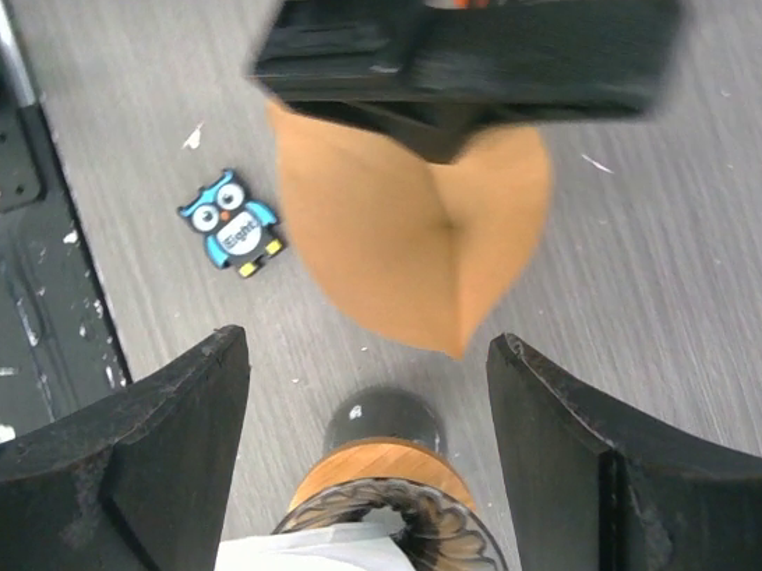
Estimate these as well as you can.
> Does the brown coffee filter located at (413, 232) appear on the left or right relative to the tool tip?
right
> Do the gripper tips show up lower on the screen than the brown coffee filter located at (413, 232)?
yes
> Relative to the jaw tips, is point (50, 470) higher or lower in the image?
lower
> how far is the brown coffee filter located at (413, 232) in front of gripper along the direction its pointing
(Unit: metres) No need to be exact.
0.07
